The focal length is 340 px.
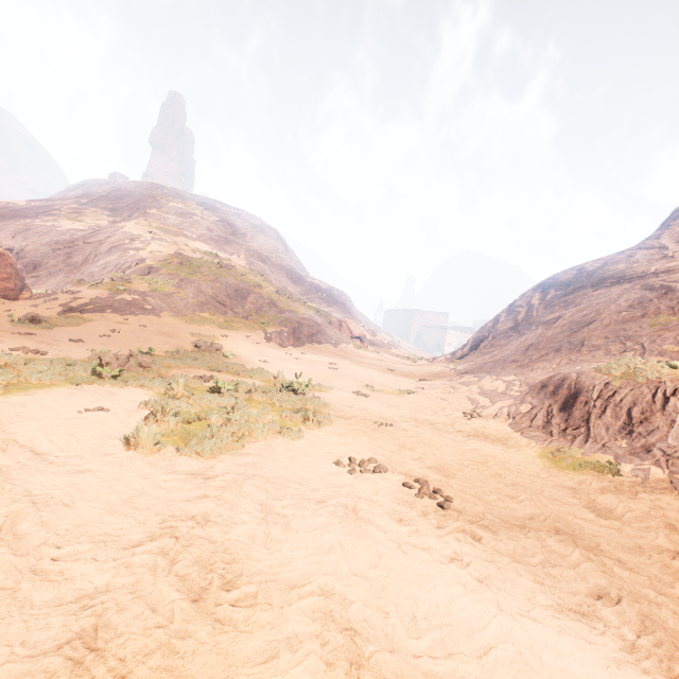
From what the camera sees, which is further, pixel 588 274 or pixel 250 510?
pixel 588 274

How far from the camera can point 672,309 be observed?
1323cm

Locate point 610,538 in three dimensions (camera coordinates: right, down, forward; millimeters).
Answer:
(3496, 2566, 4379)

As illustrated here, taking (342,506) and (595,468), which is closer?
(342,506)

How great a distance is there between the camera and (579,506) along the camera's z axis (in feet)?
17.0

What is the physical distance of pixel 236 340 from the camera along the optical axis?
19.3m

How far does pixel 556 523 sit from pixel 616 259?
102 ft

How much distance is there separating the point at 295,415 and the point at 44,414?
14.3 feet

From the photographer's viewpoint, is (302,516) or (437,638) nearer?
(437,638)

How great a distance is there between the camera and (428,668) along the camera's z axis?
86.8 inches

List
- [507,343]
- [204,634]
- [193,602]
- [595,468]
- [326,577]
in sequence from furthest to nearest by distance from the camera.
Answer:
[507,343] → [595,468] → [326,577] → [193,602] → [204,634]

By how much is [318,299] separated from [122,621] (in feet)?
179

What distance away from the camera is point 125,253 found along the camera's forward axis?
99.0 feet

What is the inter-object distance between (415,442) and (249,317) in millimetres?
19836

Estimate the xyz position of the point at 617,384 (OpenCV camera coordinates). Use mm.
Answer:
(6582, 1066, 8023)

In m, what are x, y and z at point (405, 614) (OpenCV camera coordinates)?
(0.51, 2.12, 2.62)

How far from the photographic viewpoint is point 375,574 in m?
2.96

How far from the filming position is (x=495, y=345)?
27.3 m

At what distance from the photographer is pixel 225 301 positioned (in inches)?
1006

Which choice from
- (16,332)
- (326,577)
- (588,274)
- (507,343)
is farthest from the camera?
(588,274)

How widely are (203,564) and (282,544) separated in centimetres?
70

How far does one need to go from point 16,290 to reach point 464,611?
23669mm

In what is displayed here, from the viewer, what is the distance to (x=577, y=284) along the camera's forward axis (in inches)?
1023
